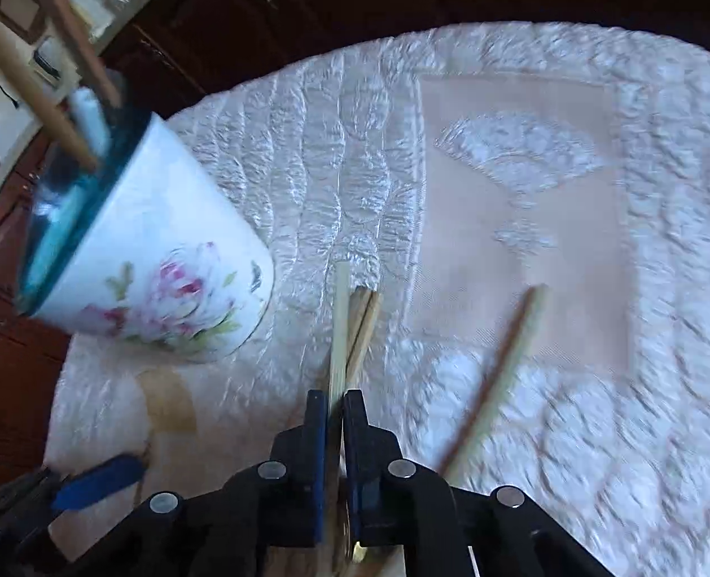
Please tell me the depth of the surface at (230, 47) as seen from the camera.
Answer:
That's 0.706 m.
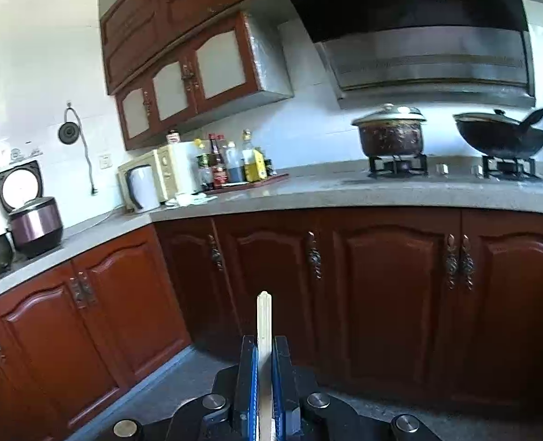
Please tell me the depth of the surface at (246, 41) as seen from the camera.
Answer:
That's 1.033 m.
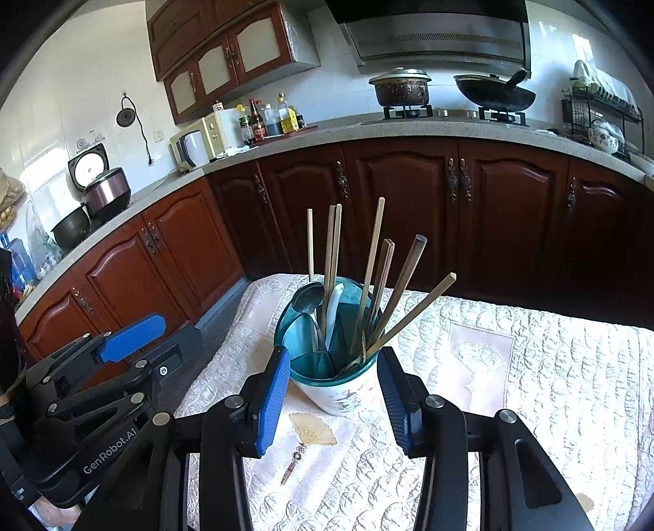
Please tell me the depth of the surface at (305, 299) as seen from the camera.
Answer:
That's 0.292 m.
